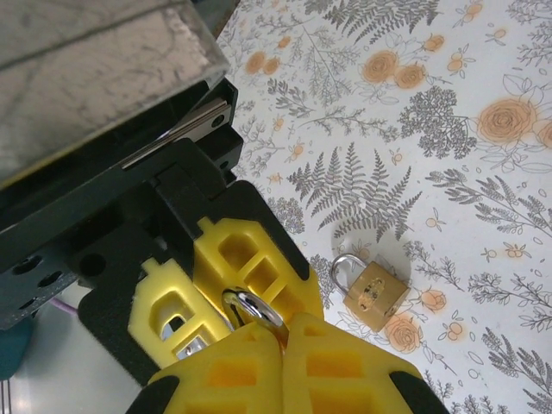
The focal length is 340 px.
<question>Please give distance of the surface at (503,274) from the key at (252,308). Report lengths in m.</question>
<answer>0.242</answer>
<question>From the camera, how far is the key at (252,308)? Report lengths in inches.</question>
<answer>3.5</answer>
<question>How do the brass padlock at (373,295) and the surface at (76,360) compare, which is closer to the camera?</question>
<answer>brass padlock at (373,295)</answer>
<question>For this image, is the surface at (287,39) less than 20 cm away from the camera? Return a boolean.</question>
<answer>False</answer>
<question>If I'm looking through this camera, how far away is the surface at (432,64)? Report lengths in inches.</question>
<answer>13.2</answer>
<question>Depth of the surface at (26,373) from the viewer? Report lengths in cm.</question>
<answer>67.7</answer>
